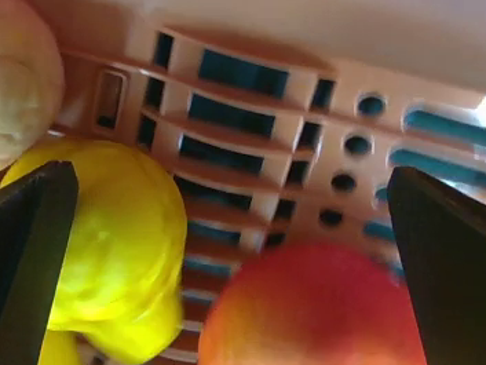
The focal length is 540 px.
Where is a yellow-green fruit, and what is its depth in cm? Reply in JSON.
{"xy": [119, 296], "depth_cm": 15.1}
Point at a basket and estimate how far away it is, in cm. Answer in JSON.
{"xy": [287, 61], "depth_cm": 17.5}
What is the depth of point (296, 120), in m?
0.182
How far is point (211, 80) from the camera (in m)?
0.180
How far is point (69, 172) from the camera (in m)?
0.144
